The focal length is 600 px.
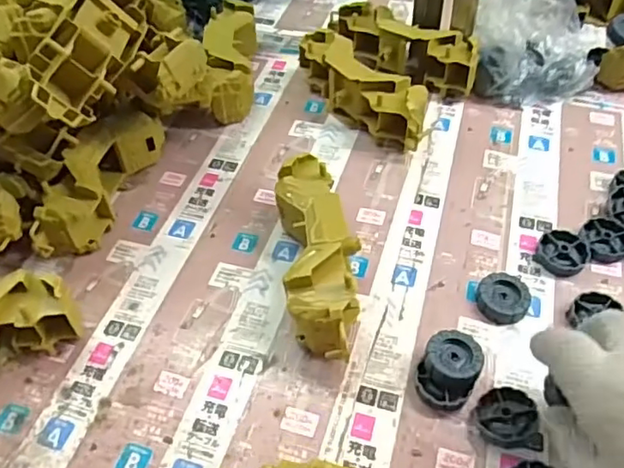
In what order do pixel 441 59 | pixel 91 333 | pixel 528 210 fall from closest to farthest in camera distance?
1. pixel 91 333
2. pixel 528 210
3. pixel 441 59

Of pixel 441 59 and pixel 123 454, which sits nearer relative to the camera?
pixel 123 454

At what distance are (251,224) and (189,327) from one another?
4.31 inches

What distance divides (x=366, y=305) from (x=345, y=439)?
104 millimetres

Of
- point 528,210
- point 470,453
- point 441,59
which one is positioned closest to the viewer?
point 470,453

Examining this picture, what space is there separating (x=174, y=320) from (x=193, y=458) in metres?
0.110

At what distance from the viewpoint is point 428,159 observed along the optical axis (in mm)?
553

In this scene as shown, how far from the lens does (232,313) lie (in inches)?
17.91

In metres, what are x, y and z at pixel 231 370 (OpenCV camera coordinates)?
(-0.057, 0.097, 0.423)

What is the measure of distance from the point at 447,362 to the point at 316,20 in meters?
0.490

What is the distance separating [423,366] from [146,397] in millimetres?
193

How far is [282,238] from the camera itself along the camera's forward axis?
1.649 ft

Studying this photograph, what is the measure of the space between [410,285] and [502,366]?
9.0 cm

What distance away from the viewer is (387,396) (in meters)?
0.406

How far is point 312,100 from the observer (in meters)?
0.623

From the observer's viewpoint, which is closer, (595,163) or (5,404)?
(5,404)

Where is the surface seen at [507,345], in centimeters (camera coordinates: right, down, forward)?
(14.2, 8.0, 43.0)

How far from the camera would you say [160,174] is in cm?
56.4

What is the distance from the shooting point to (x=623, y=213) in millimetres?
496

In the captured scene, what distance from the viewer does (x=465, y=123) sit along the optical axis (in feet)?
1.921

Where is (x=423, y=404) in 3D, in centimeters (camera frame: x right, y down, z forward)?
(7.5, 11.5, 40.1)

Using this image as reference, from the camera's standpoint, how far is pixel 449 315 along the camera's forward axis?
448 mm

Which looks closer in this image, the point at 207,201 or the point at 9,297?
the point at 9,297
